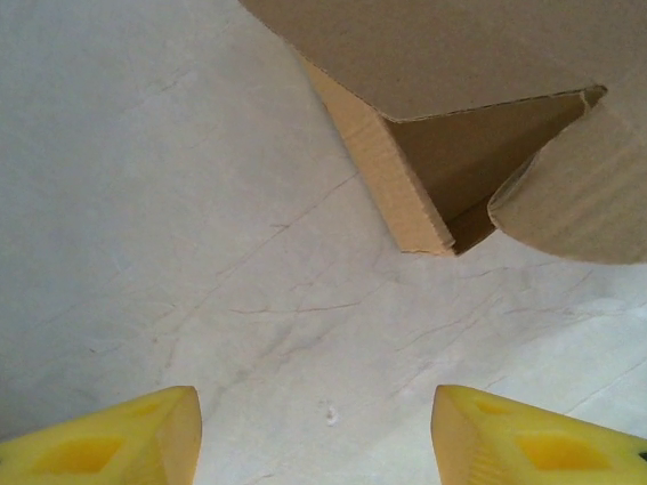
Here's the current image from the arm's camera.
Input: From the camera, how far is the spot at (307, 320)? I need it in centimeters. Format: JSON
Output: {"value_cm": 21.0}
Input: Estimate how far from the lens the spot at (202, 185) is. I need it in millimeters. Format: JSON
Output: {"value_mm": 197}
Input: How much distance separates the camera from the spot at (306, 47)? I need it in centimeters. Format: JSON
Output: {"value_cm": 12.6}
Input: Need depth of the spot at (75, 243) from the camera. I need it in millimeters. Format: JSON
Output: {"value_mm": 182}
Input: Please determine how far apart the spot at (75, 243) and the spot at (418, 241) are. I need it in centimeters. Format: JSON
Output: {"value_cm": 14.5}
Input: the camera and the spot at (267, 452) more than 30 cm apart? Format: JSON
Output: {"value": false}
